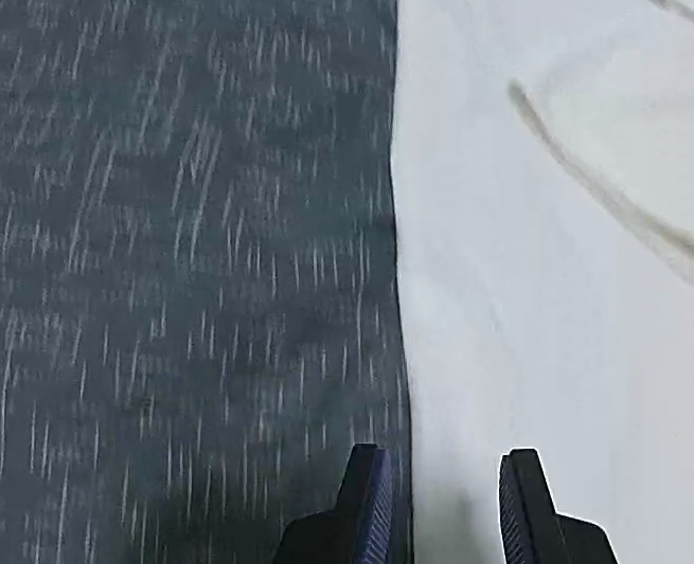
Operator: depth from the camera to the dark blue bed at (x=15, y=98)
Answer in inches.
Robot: 7.6
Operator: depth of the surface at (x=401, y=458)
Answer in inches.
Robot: 6.9
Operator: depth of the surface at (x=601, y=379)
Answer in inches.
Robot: 7.5
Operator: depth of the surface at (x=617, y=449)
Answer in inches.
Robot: 7.2
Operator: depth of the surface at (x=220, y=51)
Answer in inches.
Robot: 8.4
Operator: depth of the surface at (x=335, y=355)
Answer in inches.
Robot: 7.1
